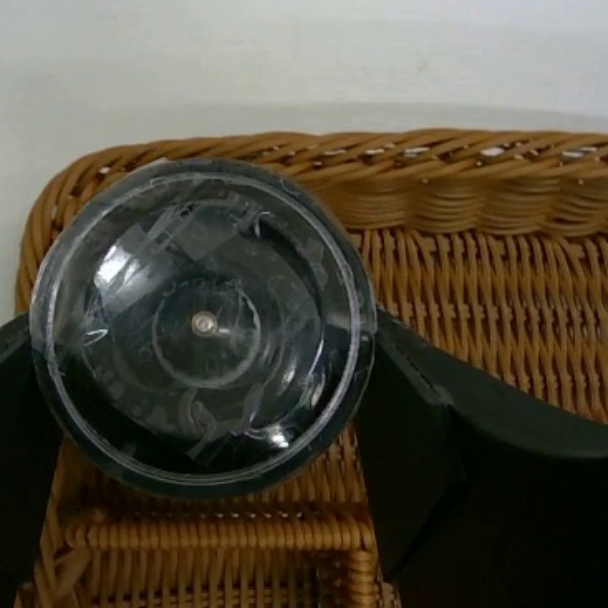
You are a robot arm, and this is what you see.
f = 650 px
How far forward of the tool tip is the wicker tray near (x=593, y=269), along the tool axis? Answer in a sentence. Counting only the direction the gripper points, the wicker tray is ahead of the jaw tips by 7.8 cm.
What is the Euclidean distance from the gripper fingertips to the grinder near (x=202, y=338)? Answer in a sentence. The distance separating the grinder near (x=202, y=338) from the fingertips is 3.6 cm.
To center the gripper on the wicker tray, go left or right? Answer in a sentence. Relative to the gripper, the wicker tray is on the right.
